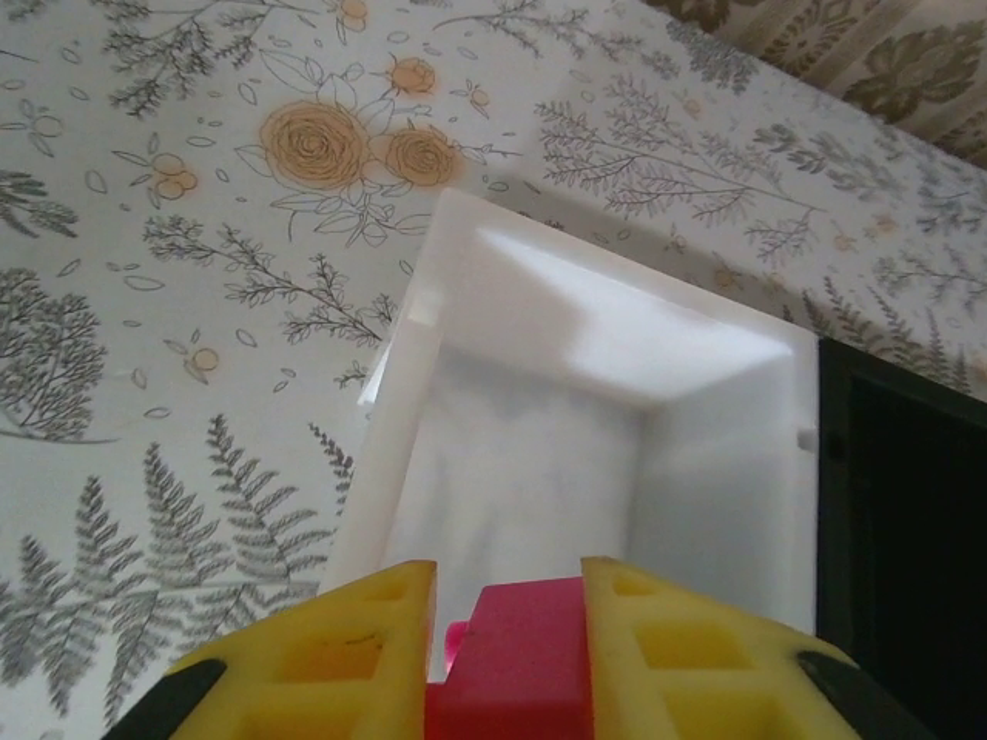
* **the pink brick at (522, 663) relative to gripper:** Right 2 mm, then down 2 mm, then back 12 mm.
